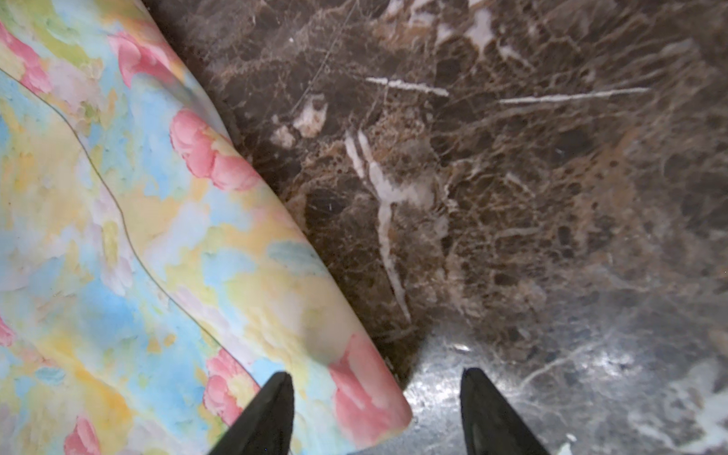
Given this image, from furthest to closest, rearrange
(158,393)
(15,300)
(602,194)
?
(15,300)
(158,393)
(602,194)

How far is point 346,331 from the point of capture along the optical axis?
10.9cm

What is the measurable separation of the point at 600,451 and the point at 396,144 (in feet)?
0.392

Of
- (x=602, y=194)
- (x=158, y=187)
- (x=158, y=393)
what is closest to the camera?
(x=602, y=194)

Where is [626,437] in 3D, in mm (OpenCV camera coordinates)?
(86, 64, 100)

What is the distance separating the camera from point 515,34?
9.2cm

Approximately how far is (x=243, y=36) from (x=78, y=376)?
200 mm

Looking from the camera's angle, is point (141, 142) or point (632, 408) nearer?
point (632, 408)

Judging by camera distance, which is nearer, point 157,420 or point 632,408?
point 632,408

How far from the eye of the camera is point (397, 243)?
11.6 centimetres

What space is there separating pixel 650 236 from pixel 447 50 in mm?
82

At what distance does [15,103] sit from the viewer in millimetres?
174

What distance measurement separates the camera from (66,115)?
16.7cm

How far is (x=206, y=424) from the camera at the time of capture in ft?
0.521

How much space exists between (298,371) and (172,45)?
0.472 feet

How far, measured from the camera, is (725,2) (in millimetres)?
74

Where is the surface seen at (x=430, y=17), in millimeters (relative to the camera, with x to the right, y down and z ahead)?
(23, -66, 99)

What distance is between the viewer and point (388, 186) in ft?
0.375

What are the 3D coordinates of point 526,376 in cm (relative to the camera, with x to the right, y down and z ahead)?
(5.7, 4.8, 10.8)

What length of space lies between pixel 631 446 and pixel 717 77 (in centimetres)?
10.7

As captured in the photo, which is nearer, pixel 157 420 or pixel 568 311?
pixel 568 311

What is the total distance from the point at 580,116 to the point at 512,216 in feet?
0.113

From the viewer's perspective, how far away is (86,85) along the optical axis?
0.511 ft
